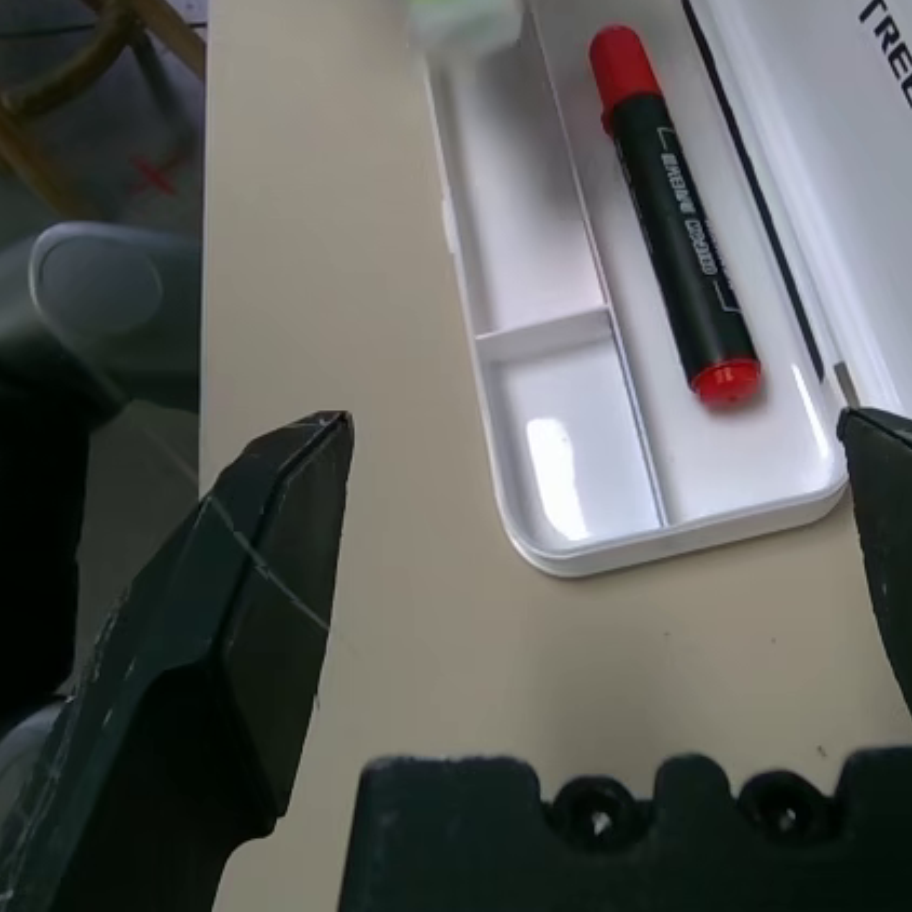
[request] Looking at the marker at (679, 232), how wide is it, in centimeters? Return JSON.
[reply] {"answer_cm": 1.6}
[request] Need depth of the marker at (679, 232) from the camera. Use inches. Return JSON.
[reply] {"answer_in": 8.8}
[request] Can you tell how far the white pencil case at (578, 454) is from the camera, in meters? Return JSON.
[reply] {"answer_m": 0.216}
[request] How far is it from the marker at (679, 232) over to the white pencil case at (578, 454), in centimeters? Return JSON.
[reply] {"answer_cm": 6.4}
